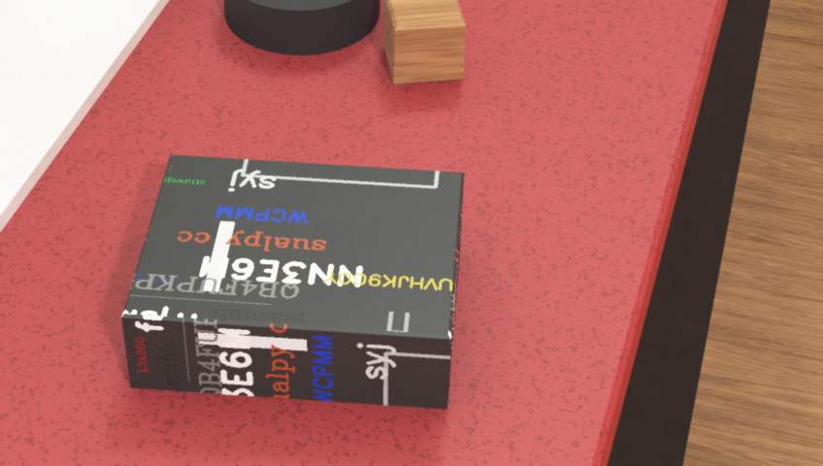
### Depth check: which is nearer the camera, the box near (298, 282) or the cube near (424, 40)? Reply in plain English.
The box, it seems.

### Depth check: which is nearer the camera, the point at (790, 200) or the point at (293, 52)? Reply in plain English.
The point at (293, 52), it seems.

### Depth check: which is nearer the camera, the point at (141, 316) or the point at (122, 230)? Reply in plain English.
The point at (141, 316), it seems.

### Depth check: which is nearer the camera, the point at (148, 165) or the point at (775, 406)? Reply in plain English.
The point at (148, 165), it seems.

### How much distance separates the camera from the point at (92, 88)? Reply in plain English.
Somewhere near 56.7 centimeters.

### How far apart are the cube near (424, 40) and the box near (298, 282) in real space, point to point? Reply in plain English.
Approximately 14.1 centimeters.

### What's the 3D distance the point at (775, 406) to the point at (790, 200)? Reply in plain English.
Roughly 35.1 centimeters.

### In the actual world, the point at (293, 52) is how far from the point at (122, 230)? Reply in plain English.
About 10.9 centimeters apart.

